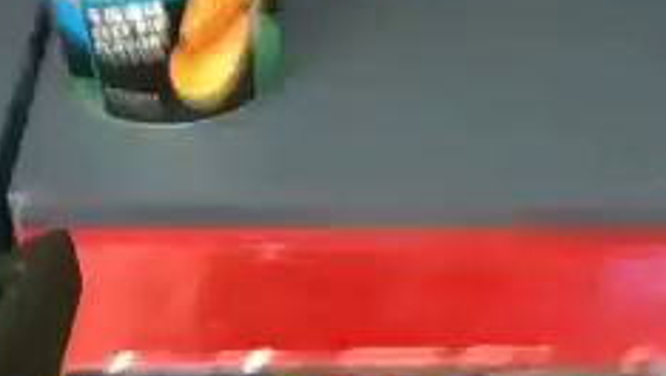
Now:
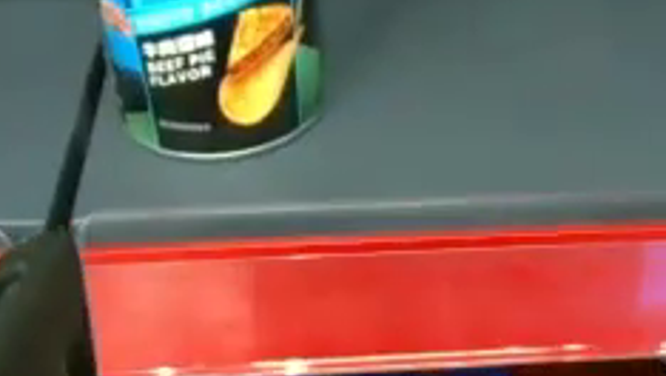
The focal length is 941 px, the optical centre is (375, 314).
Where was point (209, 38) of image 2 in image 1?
[158, 8]
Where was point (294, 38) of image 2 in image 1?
[252, 8]
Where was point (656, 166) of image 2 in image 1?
[626, 169]
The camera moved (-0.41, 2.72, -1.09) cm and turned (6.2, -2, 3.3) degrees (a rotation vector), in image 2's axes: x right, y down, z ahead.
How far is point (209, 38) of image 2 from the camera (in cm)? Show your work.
Same point in image 1: (158, 8)
Lens distortion: small
Without the rotation = (158, 8) rotated by (-6.2, 2, -3.3) degrees = (184, 130)
Disparity in y = 130 - 38 = 92 px
Pixels from centre = 130 - 314 = -184 px
Depth = (focal length × move down - pixels from centre × move ahead) / disparity = (941 × 2.72 - (-184) × (-1.09)) / 92 = (2559.52 - 200.56) / 92 = 2358.96 / 92 = 25.6 cm
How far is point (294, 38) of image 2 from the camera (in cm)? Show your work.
Same point in image 1: (252, 8)
Lens distortion: small
Without the rotation = (252, 8) rotated by (-6.2, 2, -3.3) degrees = (274, 124)
Disparity in y = 124 - 38 = 86 px
Pixels from centre = 124 - 314 = -190 px
Depth = (focal length × move down - pixels from centre × move ahead) / disparity = (941 × 2.72 - (-190) × (-1.09)) / 86 = (2559.52 - 207.1) / 86 = 2352.42 / 86 = 27.4 cm
